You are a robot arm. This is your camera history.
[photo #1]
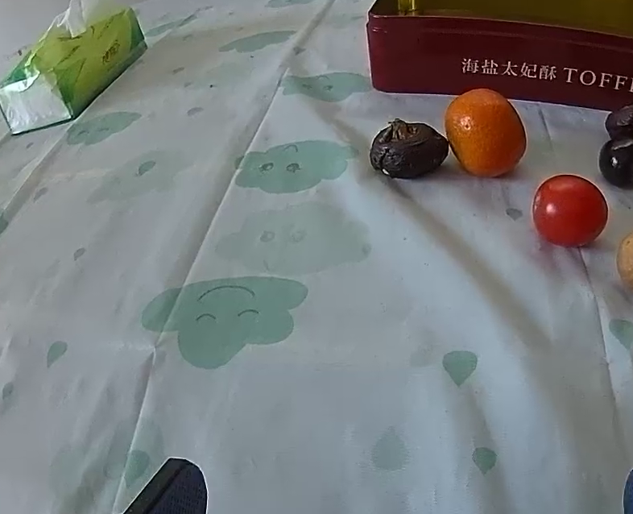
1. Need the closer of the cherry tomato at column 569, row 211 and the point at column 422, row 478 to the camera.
point at column 422, row 478
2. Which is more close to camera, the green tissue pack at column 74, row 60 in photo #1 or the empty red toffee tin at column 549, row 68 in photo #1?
empty red toffee tin
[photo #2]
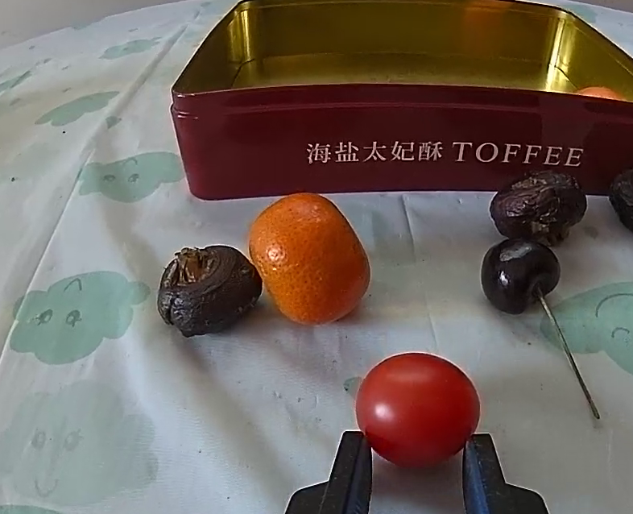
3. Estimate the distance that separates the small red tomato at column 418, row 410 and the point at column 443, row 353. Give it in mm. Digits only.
47
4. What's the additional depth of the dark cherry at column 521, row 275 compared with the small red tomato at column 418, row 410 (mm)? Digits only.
43
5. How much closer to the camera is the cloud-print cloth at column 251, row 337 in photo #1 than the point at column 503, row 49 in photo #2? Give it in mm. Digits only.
143
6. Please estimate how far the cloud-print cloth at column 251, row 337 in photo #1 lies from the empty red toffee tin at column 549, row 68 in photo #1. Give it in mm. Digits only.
225
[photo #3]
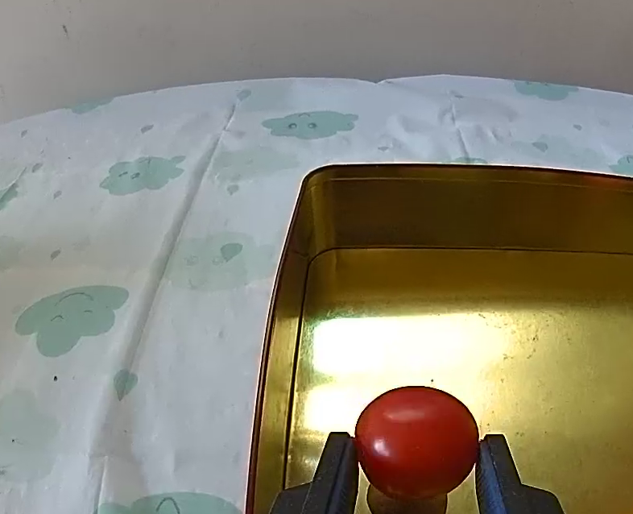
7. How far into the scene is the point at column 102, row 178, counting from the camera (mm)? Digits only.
330
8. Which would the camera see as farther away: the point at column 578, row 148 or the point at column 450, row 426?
point at column 578, row 148
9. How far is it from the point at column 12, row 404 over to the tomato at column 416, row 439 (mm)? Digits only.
193
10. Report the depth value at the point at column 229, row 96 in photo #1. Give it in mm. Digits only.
338
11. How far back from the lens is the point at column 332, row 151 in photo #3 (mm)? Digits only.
325
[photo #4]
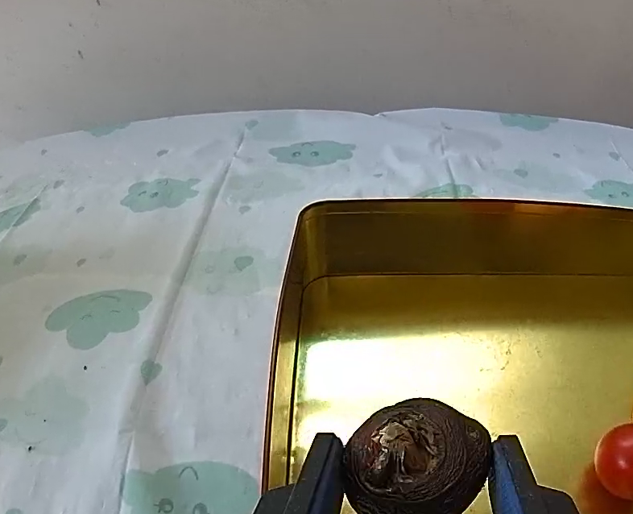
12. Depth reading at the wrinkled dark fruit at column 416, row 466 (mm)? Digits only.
101
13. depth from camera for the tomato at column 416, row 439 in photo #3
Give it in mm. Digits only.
104
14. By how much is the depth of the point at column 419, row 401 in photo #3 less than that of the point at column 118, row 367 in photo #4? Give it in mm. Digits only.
123
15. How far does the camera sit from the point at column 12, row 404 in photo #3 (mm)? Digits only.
195
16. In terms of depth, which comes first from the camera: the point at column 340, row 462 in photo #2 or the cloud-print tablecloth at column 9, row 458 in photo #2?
point at column 340, row 462 in photo #2
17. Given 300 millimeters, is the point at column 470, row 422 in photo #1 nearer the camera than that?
yes
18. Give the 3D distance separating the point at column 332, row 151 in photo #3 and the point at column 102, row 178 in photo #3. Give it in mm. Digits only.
165
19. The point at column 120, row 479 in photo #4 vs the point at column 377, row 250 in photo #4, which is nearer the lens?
point at column 120, row 479 in photo #4
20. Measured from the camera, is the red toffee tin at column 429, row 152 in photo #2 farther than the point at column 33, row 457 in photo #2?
yes
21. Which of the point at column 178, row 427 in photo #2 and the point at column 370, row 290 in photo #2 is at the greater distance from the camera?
point at column 370, row 290 in photo #2
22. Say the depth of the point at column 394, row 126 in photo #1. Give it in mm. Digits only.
229
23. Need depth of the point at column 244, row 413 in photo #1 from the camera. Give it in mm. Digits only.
163
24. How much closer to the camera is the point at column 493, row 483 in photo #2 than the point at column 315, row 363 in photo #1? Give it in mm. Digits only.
84
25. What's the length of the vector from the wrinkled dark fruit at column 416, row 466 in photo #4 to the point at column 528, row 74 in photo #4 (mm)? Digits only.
549
